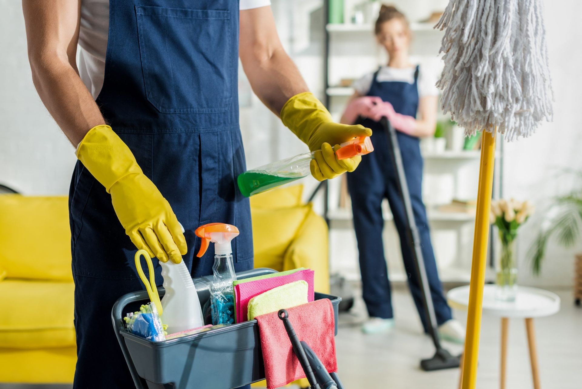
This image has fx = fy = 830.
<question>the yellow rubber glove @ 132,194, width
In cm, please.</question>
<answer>9.0</answer>
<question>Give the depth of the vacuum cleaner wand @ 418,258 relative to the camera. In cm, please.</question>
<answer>308.5</answer>
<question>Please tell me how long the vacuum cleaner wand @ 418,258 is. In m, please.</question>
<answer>0.964</answer>
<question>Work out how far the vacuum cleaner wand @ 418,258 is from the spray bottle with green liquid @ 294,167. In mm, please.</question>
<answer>1520</answer>
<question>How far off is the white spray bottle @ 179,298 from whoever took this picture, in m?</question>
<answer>1.526</answer>
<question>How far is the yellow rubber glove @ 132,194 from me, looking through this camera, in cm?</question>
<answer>156.3</answer>
